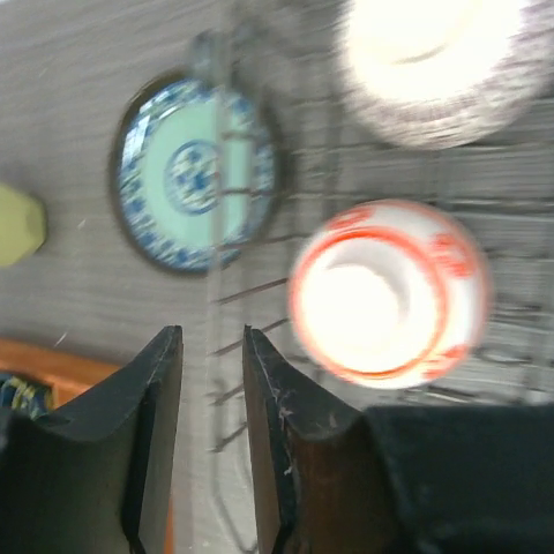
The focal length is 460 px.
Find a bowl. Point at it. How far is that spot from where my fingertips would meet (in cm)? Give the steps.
Where the fingertips would meet: at (211, 336), depth ≈ 14.9 cm
Bowl: at (389, 287), depth ≈ 21.6 cm
Forward = object depth - fingertip depth = 21.6 - 14.9 = 6.7 cm
Right of the fingertips ≈ 8.4 cm
Down from the fingertips ≈ -1.5 cm
Distance = sqrt(forward^2 + right^2 + down^2) = sqrt(6.7^2 + 8.4^2 + (-1.5)^2) = 10.8 cm
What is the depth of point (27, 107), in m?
0.436
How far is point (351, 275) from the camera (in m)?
0.225
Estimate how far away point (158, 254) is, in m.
0.363
